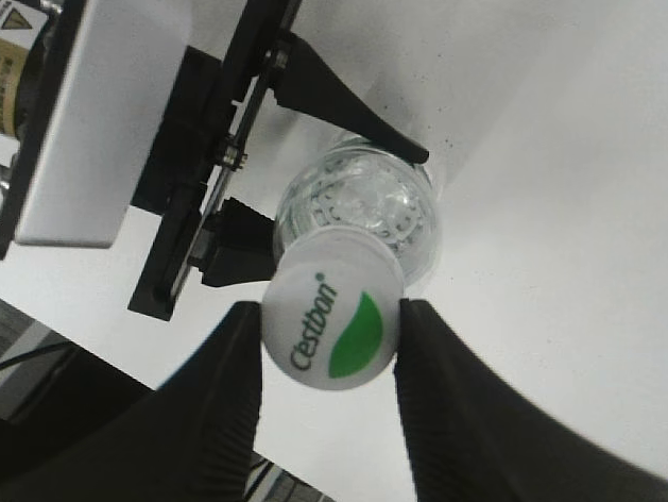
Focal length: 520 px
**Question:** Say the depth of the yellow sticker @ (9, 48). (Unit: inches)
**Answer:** 6.7 in

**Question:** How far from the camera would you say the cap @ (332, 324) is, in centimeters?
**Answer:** 11.4 cm

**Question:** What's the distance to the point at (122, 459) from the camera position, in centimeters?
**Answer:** 6.6 cm

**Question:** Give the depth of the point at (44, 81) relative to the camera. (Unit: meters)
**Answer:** 0.116 m

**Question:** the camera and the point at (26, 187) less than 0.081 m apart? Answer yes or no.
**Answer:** No

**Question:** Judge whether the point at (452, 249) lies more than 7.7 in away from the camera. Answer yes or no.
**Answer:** Yes

